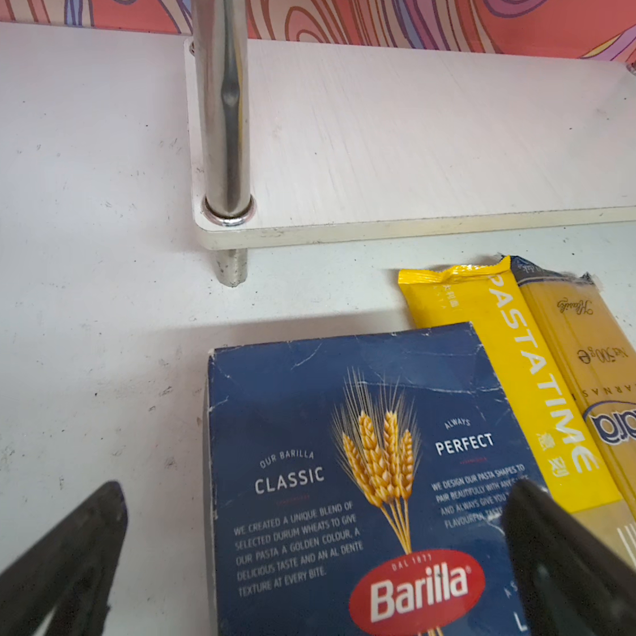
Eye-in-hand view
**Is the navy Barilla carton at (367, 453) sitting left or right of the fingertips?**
Right.

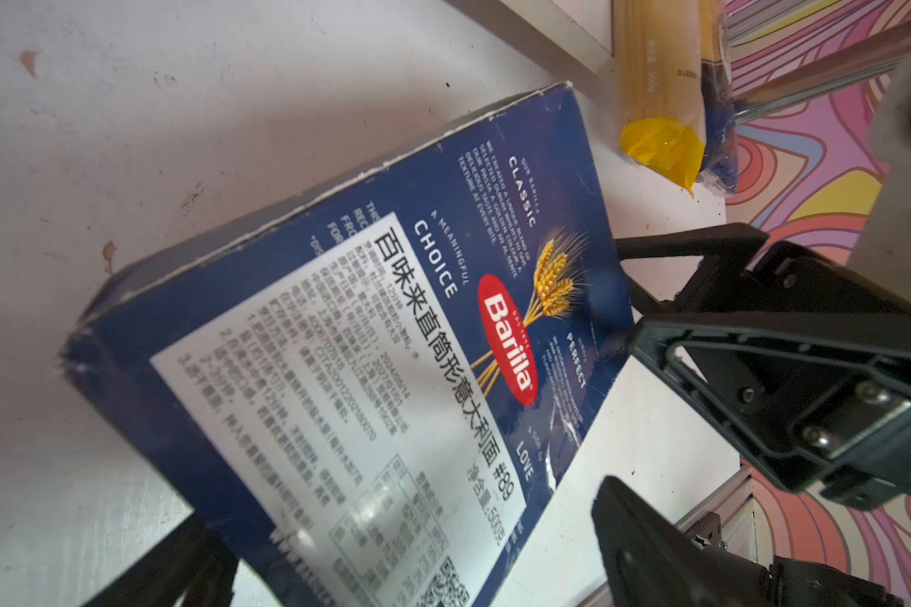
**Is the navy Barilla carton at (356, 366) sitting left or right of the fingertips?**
Left.

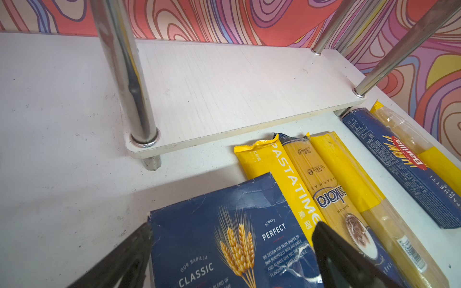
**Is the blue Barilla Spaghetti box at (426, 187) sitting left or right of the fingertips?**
Right.

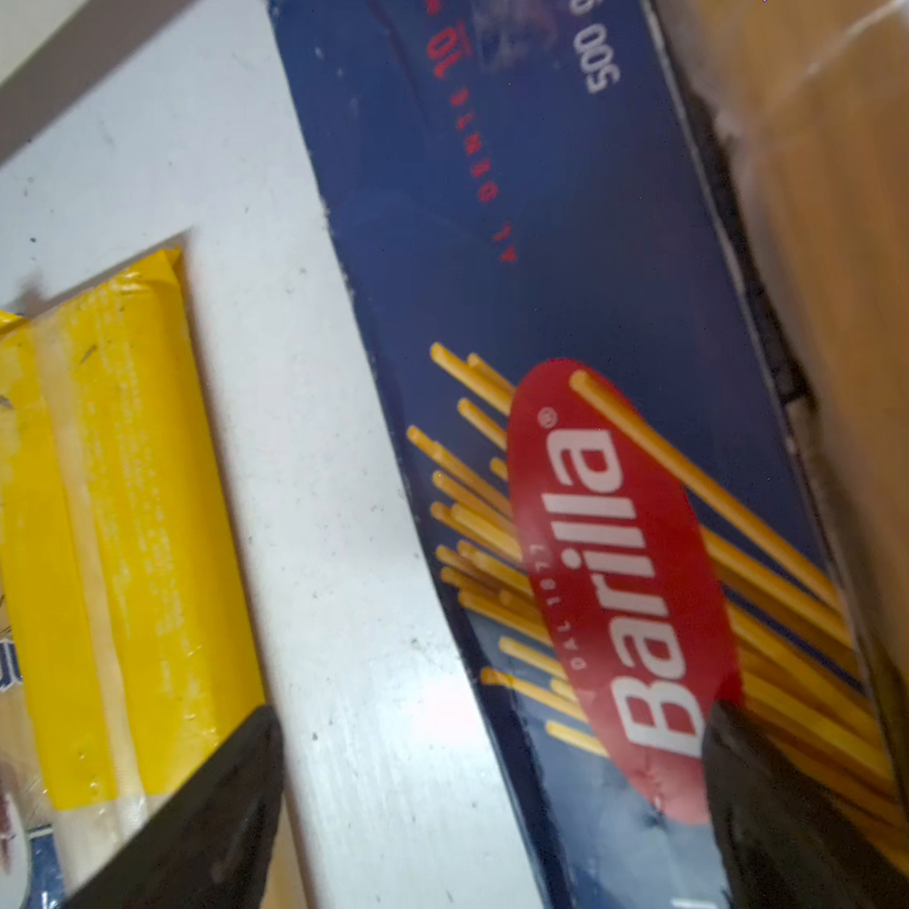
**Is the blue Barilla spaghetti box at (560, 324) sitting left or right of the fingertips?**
Right.

